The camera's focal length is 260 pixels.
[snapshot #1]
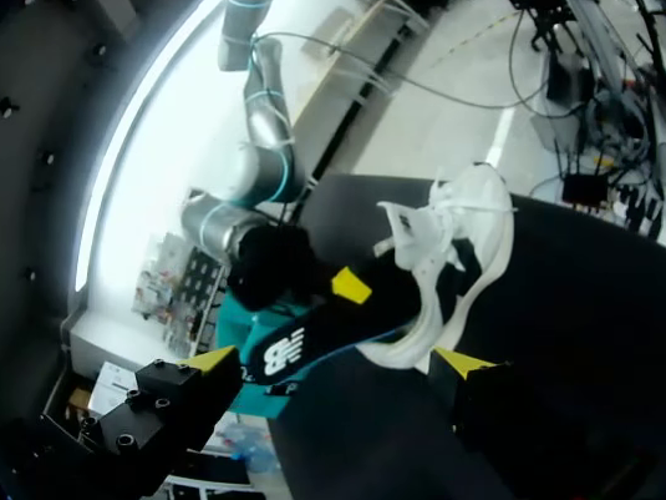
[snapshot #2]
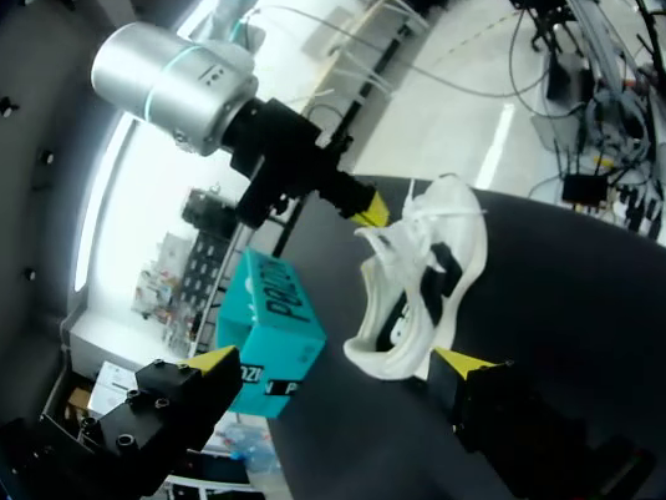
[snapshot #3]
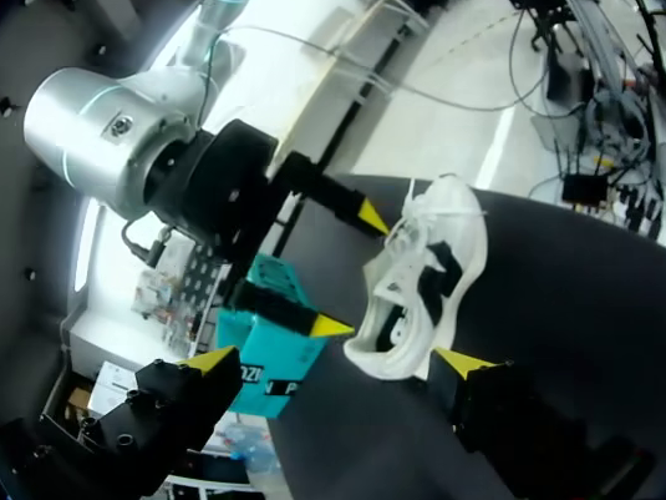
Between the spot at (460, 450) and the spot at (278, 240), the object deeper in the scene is the spot at (278, 240).
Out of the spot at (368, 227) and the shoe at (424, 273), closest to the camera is the spot at (368, 227).
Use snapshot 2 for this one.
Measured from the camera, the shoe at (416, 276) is 0.282 m away.
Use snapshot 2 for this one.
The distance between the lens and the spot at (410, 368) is 0.276 m.
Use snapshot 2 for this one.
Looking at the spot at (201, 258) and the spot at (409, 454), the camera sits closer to the spot at (409, 454).
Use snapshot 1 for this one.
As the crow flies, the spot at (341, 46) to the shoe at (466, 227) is 2.958 m.
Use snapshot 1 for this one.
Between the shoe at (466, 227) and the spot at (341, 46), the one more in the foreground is the shoe at (466, 227).
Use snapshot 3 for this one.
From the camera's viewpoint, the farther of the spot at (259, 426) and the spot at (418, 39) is the spot at (418, 39).
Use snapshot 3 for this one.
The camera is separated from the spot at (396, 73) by 2.669 m.
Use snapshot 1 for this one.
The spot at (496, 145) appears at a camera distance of 1.192 m.
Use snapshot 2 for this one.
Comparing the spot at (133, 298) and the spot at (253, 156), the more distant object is the spot at (133, 298).
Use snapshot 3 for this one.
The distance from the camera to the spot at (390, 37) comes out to 2.909 m.
